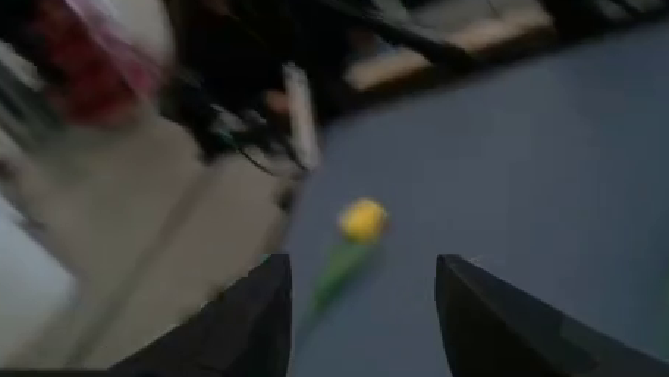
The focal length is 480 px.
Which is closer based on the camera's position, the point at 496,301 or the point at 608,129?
the point at 496,301

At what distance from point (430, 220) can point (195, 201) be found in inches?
102.21

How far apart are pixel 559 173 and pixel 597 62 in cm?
19.7

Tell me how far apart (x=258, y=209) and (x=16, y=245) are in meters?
1.356

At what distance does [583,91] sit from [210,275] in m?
1.901

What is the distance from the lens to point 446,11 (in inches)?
36.77

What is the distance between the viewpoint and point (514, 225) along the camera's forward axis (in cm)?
41.6

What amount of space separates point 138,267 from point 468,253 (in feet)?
8.099

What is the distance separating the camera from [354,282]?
1.490 feet

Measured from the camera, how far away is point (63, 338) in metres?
2.332

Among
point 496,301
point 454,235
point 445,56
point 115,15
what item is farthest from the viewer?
point 115,15

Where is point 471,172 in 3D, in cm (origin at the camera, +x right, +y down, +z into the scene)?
(14.2, -1.7, 50.1)

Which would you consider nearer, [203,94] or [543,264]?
[543,264]

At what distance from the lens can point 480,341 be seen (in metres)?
0.083

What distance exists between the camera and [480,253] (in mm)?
410

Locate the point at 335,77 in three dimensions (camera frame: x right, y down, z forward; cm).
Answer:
(0.1, -17.3, 74.5)

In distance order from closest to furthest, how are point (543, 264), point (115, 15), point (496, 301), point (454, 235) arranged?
point (496, 301) → point (543, 264) → point (454, 235) → point (115, 15)

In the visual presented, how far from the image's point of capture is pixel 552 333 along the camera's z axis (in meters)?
0.068

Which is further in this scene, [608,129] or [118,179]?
[118,179]

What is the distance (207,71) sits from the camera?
840 millimetres

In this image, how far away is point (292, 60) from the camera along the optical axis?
70.5cm

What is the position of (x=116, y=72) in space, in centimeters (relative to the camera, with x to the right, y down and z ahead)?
(-212.0, -112.6, 458.2)

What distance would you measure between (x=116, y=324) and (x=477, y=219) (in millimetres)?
2187
